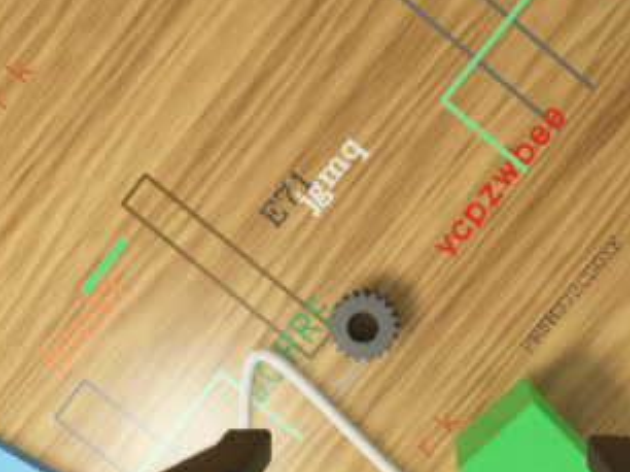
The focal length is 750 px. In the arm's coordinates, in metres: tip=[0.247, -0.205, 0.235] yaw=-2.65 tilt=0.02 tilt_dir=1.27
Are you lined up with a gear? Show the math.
Gear: pixel (355, 339)
Going straight down, the gripper lands at: (436, 314)
Gap right in the picture: about -0.036 m
Gap up in the picture: about -0.010 m
Picture right, in the arm's axes = (cos(yaw), sin(yaw)) = (cos(-2.65), sin(-2.65)) = (-0.882, -0.472)
Picture up, in the arm's axes = (-sin(yaw), cos(yaw)) = (0.472, -0.882)
Move = gap right * picture right + gap up * picture up = -0.036 * (-0.882, -0.472) + (-0.010) * (0.472, -0.882) = (0.027, 0.026) m
Target = tip + move = (0.247, -0.205) + (0.027, 0.026) = (0.274, -0.179) m
Length of the move = sqrt(0.027^2 + 0.026^2) = 0.037 m
Lined up (within 0.02 m)? 0.037 >= 0.02, so no
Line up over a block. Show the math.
Block: pixel (523, 460)
Going straight down, the gripper lands at: (436, 314)
Gap right in the picture: about 0.038 m
Gap up in the picture: about -0.054 m
Picture right, in the arm's axes = (cos(yaw), sin(yaw)) = (cos(-2.65), sin(-2.65)) = (-0.882, -0.472)
Picture up, in the arm's axes = (-sin(yaw), cos(yaw)) = (0.472, -0.882)
Move = gap right * picture right + gap up * picture up = 0.038 * (-0.882, -0.472) + (-0.054) * (0.472, -0.882) = (-0.059, 0.030) m
Target = tip + move = (0.247, -0.205) + (-0.059, 0.030) = (0.188, -0.175) m
Length of the move = sqrt((-0.059)^2 + 0.030^2) = 0.066 m
Lined up before moving (within 0.02 m)? 0.066 >= 0.02, so no
